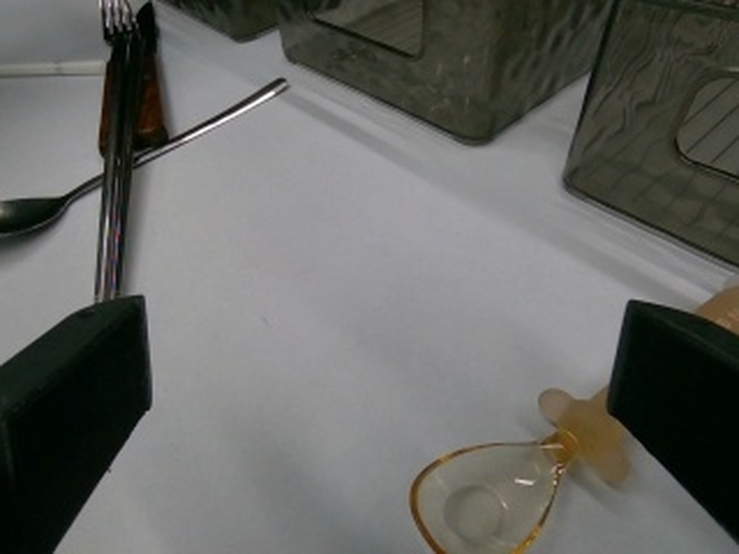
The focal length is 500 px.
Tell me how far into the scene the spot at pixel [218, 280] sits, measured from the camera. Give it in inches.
7.4 inches.
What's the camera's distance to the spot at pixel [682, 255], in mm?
187 millimetres.
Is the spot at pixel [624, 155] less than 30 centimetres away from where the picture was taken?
Yes.
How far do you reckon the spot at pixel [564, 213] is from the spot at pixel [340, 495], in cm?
13.8 centimetres.
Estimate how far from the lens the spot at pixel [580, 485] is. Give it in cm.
13.5 centimetres.
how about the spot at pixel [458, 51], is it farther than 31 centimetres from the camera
No.
